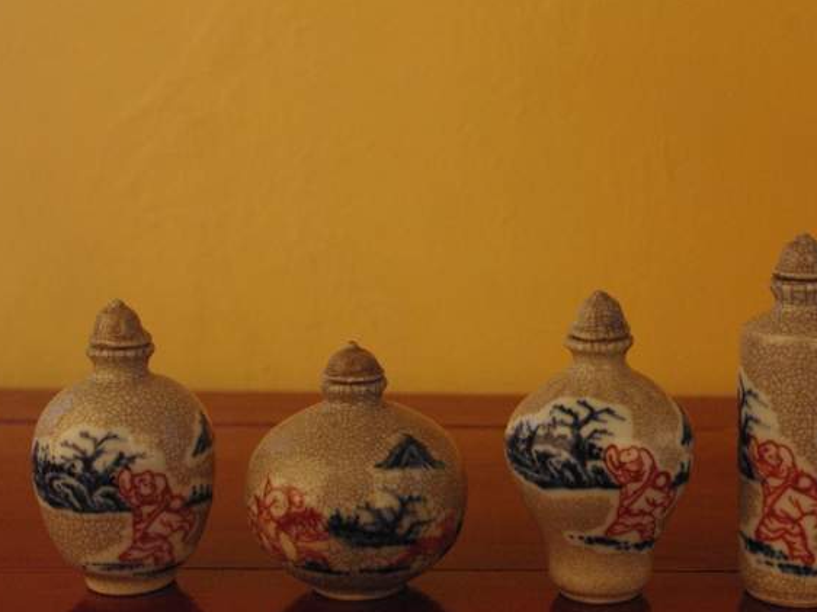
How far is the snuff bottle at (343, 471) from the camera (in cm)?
40.8
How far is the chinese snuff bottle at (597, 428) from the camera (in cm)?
40.2
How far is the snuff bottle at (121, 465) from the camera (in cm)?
41.3
